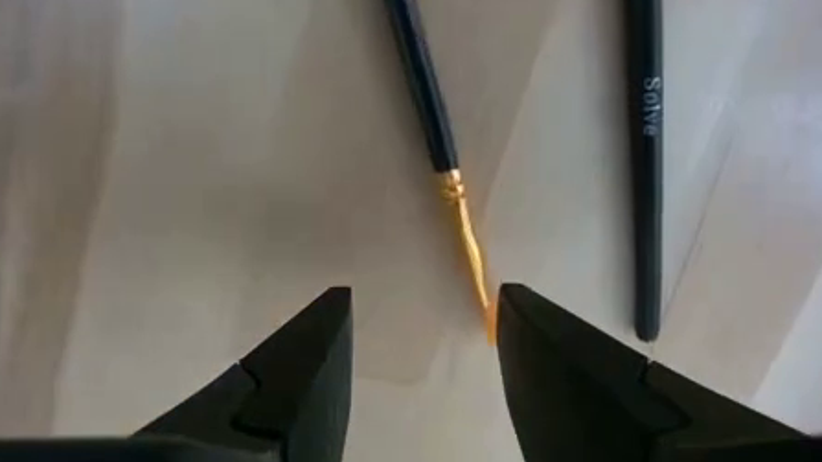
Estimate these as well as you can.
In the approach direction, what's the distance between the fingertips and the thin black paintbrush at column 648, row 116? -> 1.1in.
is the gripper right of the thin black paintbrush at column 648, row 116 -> No.
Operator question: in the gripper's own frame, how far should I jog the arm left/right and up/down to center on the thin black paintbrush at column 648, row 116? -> 1.7in to the right / 1.3in up.
